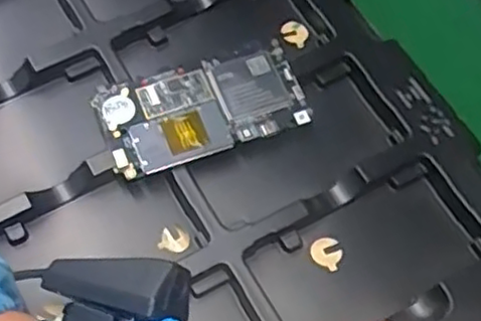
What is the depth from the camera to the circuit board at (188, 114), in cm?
42.0
